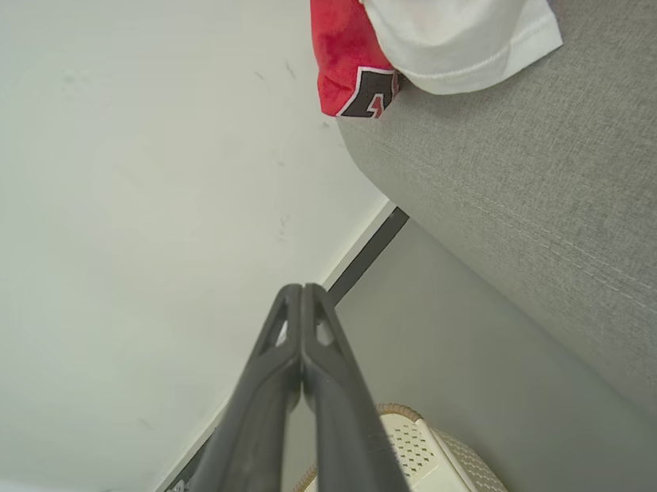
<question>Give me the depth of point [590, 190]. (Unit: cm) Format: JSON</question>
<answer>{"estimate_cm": 18.1}</answer>
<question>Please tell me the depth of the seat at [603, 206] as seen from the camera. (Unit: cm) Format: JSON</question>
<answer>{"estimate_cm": 17.5}</answer>
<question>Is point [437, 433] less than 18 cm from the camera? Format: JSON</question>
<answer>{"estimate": false}</answer>
